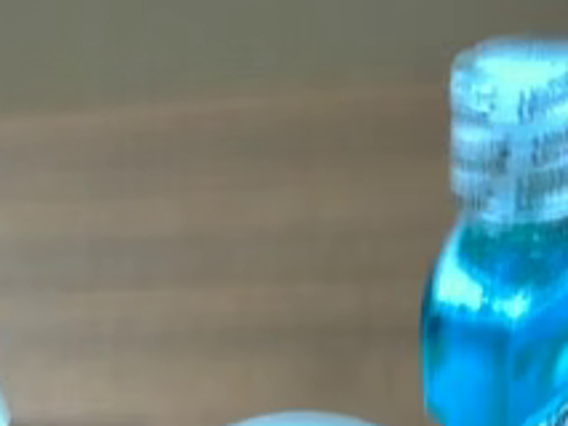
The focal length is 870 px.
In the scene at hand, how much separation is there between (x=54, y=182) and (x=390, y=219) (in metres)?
0.224

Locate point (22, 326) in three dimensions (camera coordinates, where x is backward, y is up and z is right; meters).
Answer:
(-0.428, -0.057, -0.131)

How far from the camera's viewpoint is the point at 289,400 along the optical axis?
361mm

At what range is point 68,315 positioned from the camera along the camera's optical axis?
1.408ft

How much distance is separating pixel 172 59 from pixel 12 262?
0.687ft

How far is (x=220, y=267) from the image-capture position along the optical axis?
1.472ft

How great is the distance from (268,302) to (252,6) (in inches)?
10.03

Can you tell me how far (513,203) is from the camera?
0.187m

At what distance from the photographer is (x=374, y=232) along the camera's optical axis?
1.498 ft

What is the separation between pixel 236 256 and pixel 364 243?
6.6 cm

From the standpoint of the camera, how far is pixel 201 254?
46.1cm

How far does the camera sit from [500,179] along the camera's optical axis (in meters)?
0.186

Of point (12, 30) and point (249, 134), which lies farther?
point (12, 30)

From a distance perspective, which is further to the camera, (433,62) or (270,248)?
(433,62)

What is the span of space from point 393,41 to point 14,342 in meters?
0.331

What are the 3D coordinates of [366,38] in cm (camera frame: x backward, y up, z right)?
(-60.0, 12.1, 5.6)

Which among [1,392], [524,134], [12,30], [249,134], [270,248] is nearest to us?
[524,134]

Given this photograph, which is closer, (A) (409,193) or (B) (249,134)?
(A) (409,193)

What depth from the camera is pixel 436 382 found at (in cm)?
20.6

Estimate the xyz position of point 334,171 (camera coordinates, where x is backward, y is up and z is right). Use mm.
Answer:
(-517, 25, 29)

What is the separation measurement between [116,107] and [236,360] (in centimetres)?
31.0

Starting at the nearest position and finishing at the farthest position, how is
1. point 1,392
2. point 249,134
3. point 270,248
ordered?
point 1,392, point 270,248, point 249,134

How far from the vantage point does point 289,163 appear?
0.531 m
